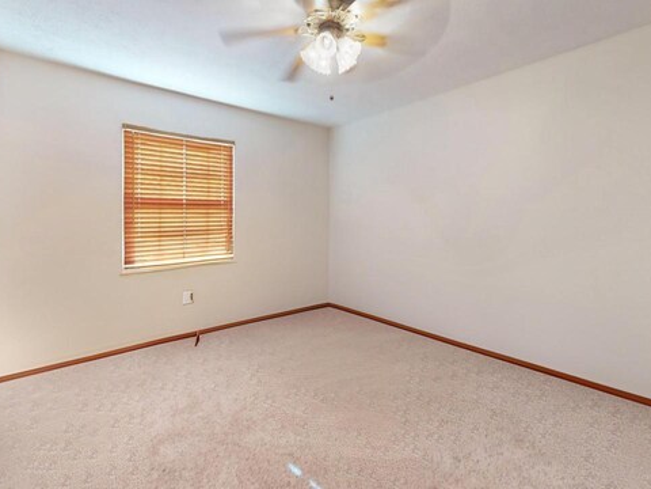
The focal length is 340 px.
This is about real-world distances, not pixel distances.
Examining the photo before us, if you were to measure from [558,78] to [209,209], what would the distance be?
10.6ft

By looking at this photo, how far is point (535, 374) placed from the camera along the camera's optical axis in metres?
2.78

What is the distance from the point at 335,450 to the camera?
184cm

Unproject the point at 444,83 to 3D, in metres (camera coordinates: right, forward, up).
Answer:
(1.05, 3.10, 1.43)

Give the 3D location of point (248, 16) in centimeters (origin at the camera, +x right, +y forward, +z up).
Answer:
(-45, 201, 134)

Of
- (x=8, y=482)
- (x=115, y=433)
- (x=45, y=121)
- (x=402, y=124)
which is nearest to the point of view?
(x=8, y=482)

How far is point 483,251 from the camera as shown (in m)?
3.15

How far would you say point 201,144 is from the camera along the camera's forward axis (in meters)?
3.46

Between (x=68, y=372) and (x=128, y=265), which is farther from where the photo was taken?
(x=128, y=265)

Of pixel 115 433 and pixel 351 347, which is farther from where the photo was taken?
pixel 351 347

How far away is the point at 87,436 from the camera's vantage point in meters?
1.87

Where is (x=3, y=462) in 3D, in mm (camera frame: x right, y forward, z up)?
(-1601, 1654, -1080)

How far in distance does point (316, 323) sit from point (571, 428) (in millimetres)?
2439

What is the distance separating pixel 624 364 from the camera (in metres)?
2.44

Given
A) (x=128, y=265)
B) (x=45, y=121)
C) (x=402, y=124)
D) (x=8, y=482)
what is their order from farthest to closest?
(x=402, y=124) > (x=128, y=265) > (x=45, y=121) > (x=8, y=482)

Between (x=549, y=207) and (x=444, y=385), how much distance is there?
1586 mm

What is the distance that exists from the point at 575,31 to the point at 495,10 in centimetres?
69

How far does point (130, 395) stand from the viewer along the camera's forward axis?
2.30 meters

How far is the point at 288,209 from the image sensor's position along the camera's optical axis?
4.20m

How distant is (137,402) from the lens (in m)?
2.22

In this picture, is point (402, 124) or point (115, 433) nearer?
point (115, 433)

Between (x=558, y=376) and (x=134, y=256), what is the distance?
366 centimetres

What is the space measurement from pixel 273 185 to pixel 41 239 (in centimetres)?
224
